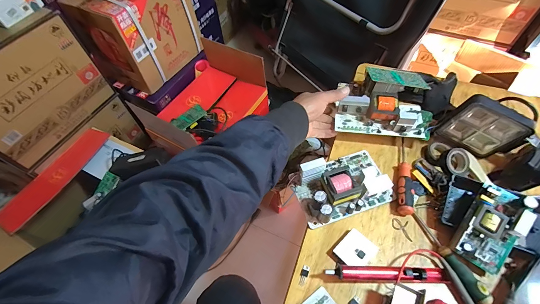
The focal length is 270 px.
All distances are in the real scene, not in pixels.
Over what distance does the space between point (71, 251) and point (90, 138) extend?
0.880 meters

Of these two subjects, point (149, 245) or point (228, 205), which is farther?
point (228, 205)

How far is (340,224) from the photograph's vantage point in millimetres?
453

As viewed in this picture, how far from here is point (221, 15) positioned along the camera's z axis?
153.7cm

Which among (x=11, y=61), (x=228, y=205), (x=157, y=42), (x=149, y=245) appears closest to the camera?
(x=149, y=245)

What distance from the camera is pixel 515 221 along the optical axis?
1.264 feet

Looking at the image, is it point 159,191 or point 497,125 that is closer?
point 159,191

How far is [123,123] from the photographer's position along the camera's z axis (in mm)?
1079

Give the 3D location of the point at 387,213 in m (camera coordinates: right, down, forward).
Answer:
(0.202, 0.106, 0.460)

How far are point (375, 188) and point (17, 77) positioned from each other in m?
0.936

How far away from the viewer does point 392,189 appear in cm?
47.7

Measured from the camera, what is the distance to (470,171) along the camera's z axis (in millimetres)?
481

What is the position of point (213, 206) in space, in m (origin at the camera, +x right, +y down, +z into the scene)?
(-0.059, 0.058, 0.279)

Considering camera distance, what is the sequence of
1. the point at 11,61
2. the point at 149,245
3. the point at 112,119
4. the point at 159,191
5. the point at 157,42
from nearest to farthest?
the point at 149,245, the point at 159,191, the point at 11,61, the point at 157,42, the point at 112,119

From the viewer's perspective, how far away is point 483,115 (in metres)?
0.458

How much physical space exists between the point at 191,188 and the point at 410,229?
367mm

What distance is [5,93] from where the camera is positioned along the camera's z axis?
703 millimetres

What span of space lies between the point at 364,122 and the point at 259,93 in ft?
1.851

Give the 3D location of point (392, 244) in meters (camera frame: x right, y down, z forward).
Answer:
(0.198, 0.149, 0.433)

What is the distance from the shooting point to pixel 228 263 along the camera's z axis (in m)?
0.948

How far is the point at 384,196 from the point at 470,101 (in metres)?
0.214

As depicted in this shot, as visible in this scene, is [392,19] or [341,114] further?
[392,19]

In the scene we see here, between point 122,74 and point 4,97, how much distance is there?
32.2 centimetres
